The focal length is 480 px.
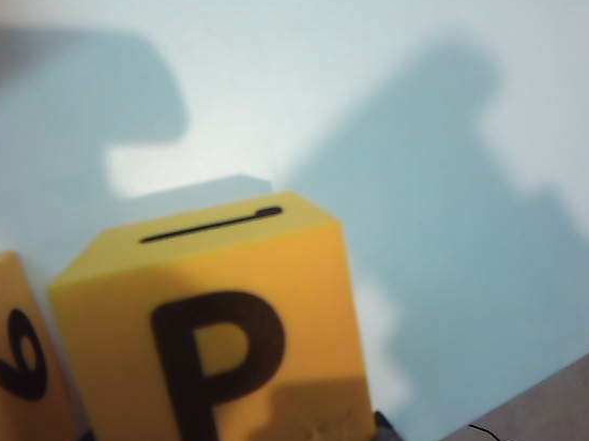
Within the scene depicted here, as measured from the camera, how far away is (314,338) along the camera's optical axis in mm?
87

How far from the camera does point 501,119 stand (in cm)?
16.7

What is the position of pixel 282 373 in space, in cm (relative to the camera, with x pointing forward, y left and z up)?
(8.6, 0.2, -2.7)

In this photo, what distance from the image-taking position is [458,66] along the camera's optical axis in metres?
0.160

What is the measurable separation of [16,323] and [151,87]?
69mm

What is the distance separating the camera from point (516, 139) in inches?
6.70

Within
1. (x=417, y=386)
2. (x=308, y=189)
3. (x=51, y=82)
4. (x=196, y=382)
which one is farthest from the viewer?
(x=417, y=386)

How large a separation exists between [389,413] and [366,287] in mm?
48

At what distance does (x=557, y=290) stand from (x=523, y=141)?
0.193 feet

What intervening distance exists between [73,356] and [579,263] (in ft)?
0.591

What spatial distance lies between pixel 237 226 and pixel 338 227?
0.077 ft

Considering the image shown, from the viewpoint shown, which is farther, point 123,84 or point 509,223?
point 509,223

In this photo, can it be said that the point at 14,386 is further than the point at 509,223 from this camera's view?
No

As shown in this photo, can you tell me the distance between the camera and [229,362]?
0.083 m

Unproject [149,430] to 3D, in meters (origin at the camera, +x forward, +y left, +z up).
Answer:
(0.081, 0.024, -0.035)

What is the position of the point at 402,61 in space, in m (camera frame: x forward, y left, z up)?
(0.154, -0.034, 0.050)

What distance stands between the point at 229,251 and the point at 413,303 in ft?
0.339

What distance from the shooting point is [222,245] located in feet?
0.270

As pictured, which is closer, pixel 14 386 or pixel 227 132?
pixel 14 386

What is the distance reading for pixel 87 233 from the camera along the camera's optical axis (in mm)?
135

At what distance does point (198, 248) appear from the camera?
83 mm

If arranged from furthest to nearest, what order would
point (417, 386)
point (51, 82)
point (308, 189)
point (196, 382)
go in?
point (417, 386) > point (308, 189) > point (51, 82) > point (196, 382)

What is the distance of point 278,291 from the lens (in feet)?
0.274
